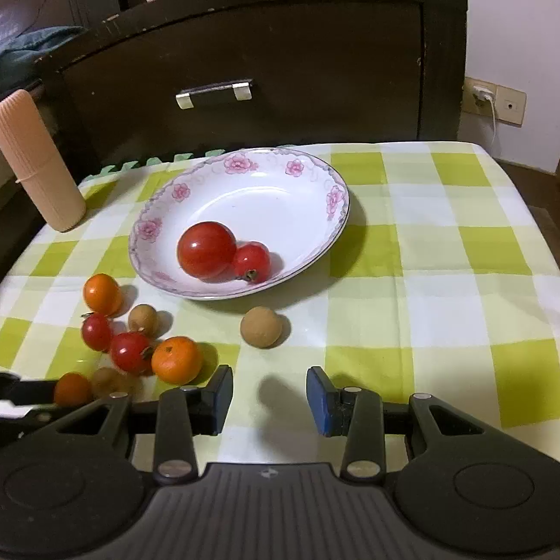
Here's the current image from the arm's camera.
Operator: To spot the ribbed pink cylinder at <27, 160> near the end of an edge-to-edge sweep of the photo, should the sweep begin at the left or right edge?
Options: left | right
Robot: right
Operator: If the arm must stay on the far side of the metal handle from the ribbed pink cylinder at <27, 160>, which side of the metal handle should it be on, right or left?
Options: left | right
Robot: right
